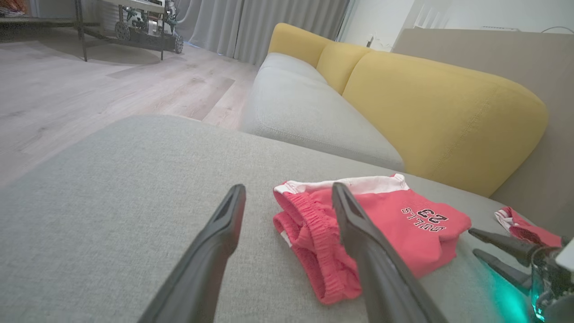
the spot at [445, 220] distance to camera: 0.3 metres
depth reading for the spot at [74, 59]: 1.5 metres
the spot at [223, 190] depth (from camera): 0.3 metres
camera proximity the spot at [378, 23] vs the spot at [396, 32]: the spot at [396, 32]
the spot at [402, 15] depth value: 1.7 metres
the spot at [74, 59]–the spot at [396, 32] distance: 2.4 metres
